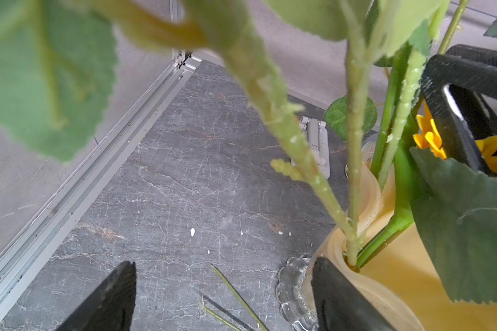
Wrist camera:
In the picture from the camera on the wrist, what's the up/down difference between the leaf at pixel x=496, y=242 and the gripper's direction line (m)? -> up by 0.004
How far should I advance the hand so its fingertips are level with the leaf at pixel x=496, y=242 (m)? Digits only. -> 0.011
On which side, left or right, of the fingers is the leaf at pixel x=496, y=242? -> right
